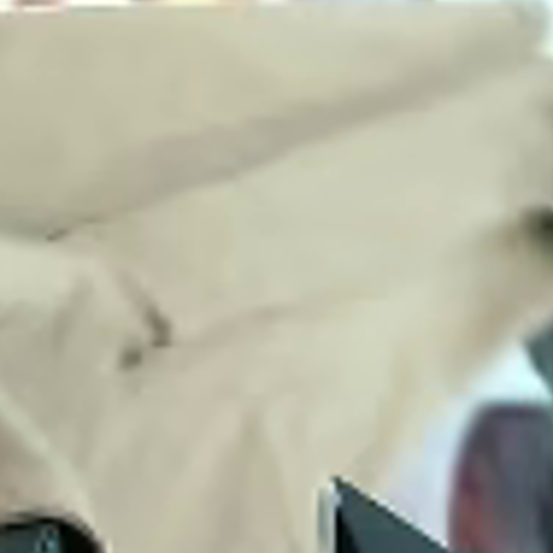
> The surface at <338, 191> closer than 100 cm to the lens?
Yes.
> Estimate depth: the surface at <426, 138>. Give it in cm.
Approximately 53.1 cm.
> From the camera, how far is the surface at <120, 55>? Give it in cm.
Approximately 37.7 cm.
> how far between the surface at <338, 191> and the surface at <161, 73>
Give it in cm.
Approximately 9.9 cm.
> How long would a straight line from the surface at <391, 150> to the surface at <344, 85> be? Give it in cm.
Approximately 3.4 cm.
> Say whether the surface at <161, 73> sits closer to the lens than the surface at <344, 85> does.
Yes.
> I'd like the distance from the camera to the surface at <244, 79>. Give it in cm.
Approximately 43.3 cm.
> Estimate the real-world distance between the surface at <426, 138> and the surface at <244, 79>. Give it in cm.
Approximately 11.9 cm.
